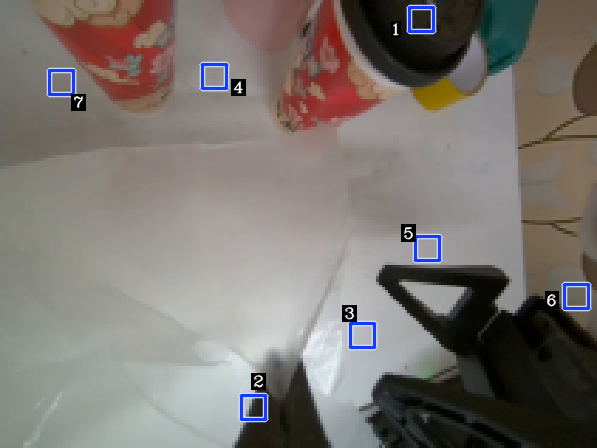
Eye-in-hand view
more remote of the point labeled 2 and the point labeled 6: the point labeled 6
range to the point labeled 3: 0.327 m
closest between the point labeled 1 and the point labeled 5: the point labeled 1
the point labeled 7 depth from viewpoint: 0.200 m
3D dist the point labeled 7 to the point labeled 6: 0.770 m
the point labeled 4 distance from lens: 0.251 m
